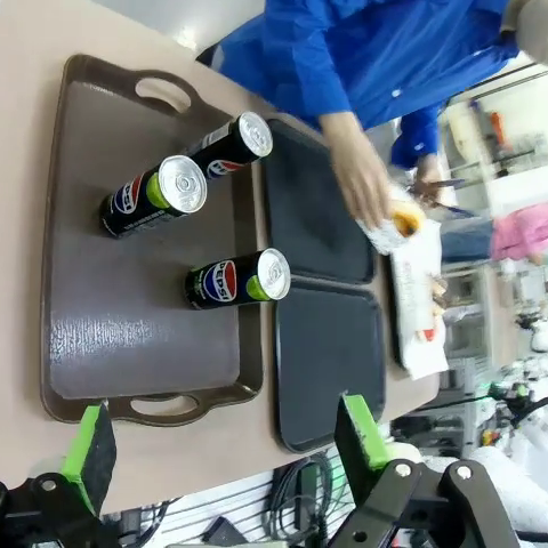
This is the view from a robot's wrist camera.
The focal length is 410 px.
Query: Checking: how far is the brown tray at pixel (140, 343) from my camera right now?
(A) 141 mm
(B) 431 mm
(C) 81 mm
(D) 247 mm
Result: B
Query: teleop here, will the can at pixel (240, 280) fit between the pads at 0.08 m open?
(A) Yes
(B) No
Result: A
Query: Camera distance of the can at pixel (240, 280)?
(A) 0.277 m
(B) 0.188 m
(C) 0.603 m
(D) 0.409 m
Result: D
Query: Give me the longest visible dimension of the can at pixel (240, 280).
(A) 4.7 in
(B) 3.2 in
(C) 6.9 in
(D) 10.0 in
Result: A
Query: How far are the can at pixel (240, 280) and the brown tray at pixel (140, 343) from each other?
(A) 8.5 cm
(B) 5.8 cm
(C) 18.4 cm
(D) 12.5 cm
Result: D
